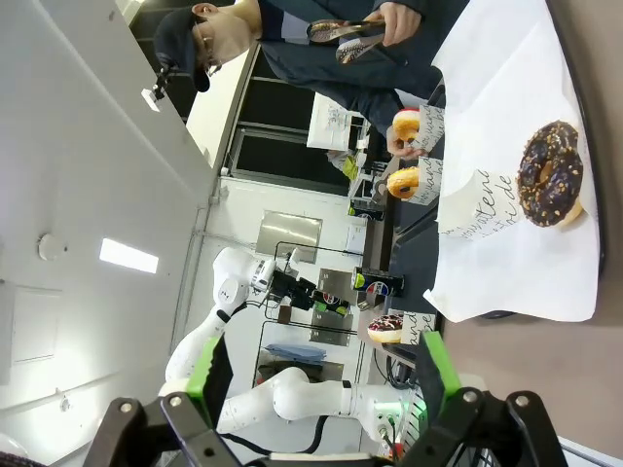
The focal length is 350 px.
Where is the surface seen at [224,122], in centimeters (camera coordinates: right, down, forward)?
(-110.8, -149.3, 418.5)

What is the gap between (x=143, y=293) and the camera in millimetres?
3279

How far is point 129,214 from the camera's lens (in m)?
2.909

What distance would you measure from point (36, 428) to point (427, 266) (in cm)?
282.6

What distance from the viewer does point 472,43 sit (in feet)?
1.407

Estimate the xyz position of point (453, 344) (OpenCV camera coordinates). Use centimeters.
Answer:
(20.1, 14.9, 46.0)

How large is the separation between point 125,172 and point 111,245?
2.112ft

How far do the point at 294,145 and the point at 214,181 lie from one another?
118.5 cm

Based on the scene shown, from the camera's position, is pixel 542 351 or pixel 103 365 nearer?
pixel 542 351

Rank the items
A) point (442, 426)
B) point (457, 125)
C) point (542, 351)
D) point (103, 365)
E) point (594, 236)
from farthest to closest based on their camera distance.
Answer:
point (103, 365)
point (457, 125)
point (542, 351)
point (594, 236)
point (442, 426)

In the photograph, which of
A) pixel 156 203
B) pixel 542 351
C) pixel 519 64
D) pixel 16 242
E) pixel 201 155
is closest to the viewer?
pixel 542 351

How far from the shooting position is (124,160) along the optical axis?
268.4cm

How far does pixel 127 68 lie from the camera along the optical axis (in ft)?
7.722

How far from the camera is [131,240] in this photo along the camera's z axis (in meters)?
2.996

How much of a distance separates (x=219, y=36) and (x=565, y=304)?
30.18 inches

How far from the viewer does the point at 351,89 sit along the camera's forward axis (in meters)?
0.803

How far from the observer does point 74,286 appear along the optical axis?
2.261 m

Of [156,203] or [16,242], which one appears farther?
[156,203]

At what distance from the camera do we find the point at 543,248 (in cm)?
27.1

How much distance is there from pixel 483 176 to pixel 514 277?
4.40 inches

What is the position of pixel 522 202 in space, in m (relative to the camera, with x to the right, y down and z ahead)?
(0.181, -0.032, 0.266)

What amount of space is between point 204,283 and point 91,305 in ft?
7.370

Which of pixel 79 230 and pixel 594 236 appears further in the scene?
pixel 79 230
